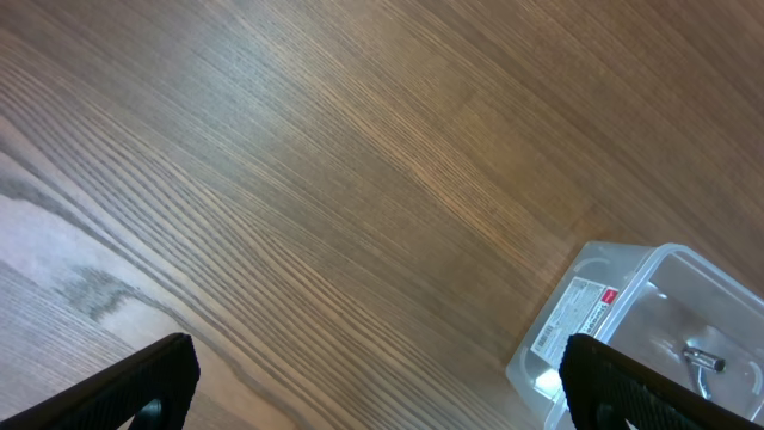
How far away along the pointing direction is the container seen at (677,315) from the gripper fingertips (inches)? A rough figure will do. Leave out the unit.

10

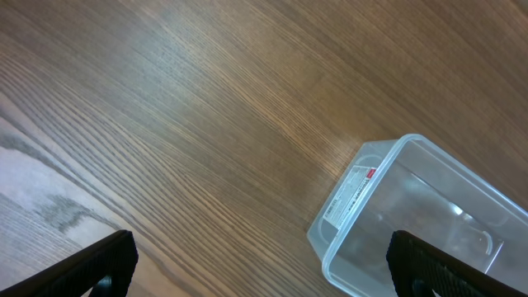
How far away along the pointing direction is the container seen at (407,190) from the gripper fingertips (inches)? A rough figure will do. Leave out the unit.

10

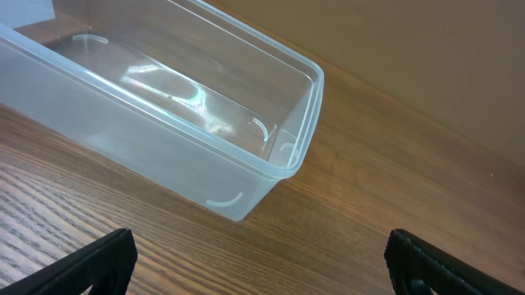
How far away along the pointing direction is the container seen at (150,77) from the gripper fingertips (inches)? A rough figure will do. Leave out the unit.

11

